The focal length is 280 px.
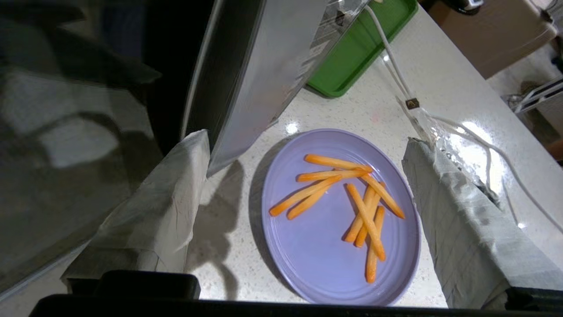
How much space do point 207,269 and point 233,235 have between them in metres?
0.035

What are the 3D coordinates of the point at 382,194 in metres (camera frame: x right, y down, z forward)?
(0.111, 0.040, 0.315)

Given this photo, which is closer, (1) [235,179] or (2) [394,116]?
(1) [235,179]

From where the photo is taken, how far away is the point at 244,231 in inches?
10.06

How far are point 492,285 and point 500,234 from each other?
0.016 meters

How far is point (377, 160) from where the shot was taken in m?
0.329

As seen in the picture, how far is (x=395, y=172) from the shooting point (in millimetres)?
329

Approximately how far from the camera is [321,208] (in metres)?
0.291

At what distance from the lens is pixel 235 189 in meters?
0.267

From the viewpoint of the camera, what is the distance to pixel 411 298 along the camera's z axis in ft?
1.042

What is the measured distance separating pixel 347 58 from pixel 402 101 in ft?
0.345

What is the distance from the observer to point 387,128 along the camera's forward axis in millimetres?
379

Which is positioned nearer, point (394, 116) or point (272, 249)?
point (272, 249)

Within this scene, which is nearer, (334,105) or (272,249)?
(272,249)

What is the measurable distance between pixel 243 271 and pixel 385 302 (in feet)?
0.480

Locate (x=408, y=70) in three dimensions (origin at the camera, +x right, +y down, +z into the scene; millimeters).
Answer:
(198, -140, 441)

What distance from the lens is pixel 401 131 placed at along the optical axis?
1.281 feet

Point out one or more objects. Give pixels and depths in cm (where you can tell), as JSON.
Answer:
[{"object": "white cable", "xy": [396, 66]}, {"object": "plate", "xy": [326, 233], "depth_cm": 28.3}]
